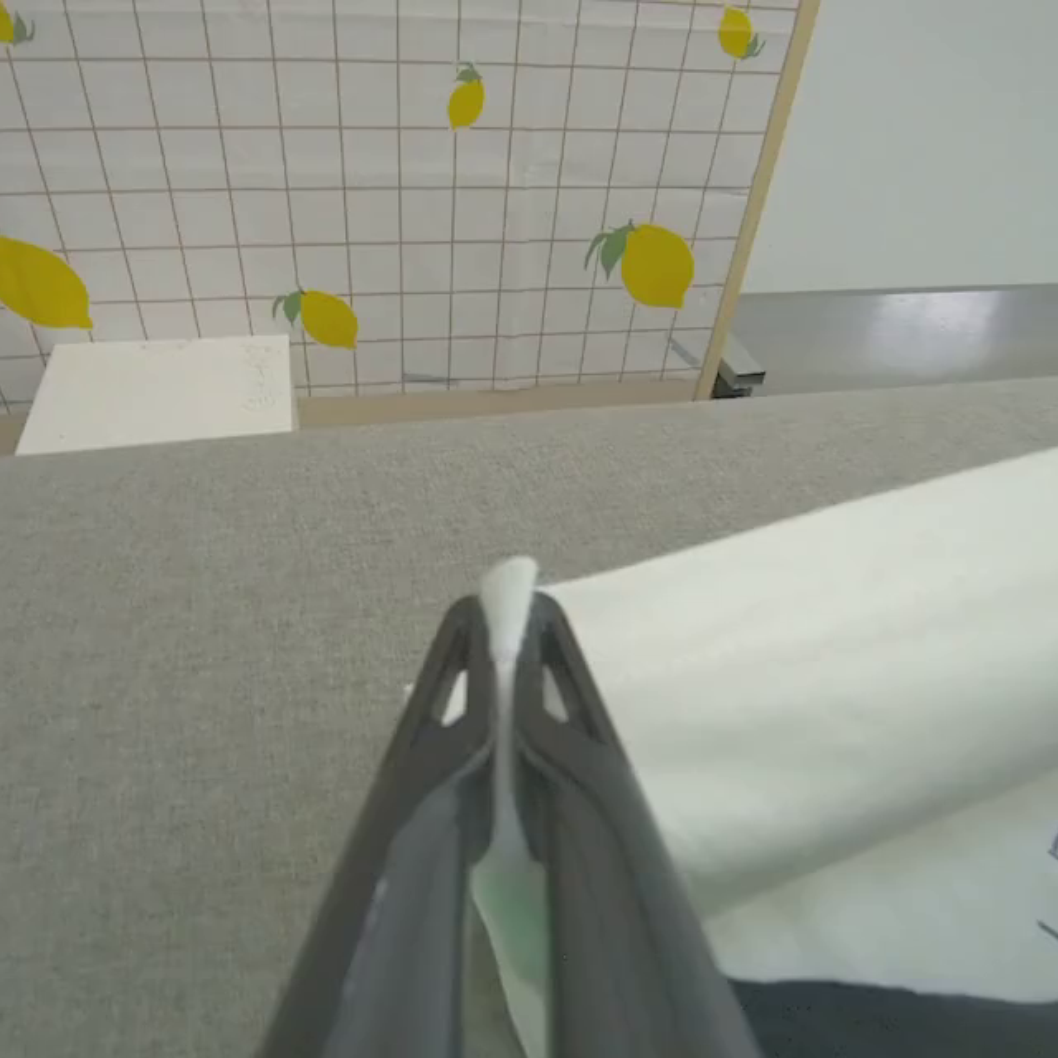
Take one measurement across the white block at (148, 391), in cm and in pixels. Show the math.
True size ≈ 22.7 cm
Endpoints: (34, 401), (291, 379)
Size in pixels = √((291 − 34)² + (401 − 379)²) = 258 px
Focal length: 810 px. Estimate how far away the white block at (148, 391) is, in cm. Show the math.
Depth = focal length × true size / size in pixels = 810 × 22.7 / 258 = 71.3 cm
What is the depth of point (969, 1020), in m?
0.18
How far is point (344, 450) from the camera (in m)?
0.33
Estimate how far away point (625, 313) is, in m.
0.87
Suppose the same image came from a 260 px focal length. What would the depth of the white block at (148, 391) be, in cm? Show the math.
Depth = focal length × true size / size in pixels = 260 × 22.7 / 258 = 22.9 cm
